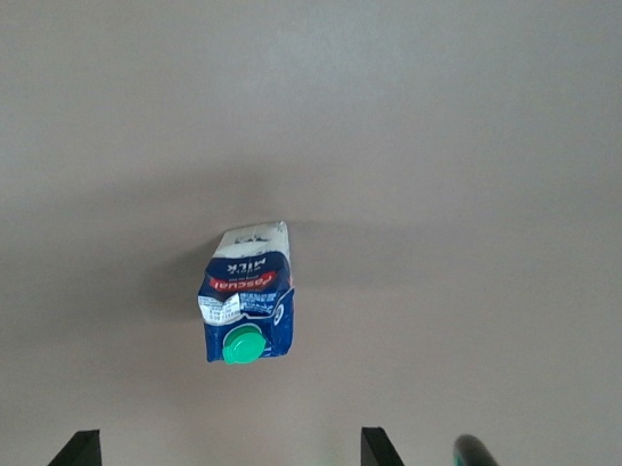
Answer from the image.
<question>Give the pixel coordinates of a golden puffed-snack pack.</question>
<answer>I don't see the golden puffed-snack pack anywhere in the frame.</answer>
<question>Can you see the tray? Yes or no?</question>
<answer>no</answer>
<question>Does the extended centerline of the gripper come within 1 cm of the milk @ (247, 297)? Yes or no?</question>
<answer>no</answer>
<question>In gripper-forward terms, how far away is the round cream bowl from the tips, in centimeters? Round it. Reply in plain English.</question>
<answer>There isn't a round cream bowl in this view.</answer>
